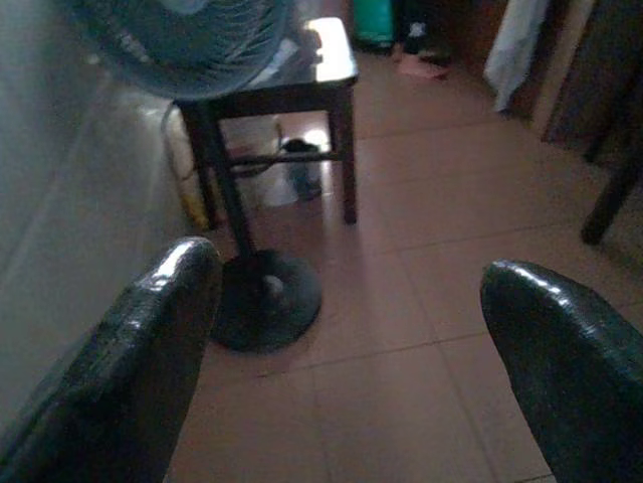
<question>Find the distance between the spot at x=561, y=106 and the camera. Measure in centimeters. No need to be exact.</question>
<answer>124 cm.</answer>
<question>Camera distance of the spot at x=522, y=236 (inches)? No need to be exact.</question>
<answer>41 in.</answer>
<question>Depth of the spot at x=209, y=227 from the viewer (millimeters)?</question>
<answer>1093 mm.</answer>
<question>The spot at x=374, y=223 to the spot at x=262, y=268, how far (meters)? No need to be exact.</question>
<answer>0.33 m.</answer>
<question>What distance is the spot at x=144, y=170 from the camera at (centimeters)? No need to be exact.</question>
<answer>82 cm.</answer>
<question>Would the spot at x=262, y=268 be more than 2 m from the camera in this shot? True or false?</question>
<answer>False.</answer>
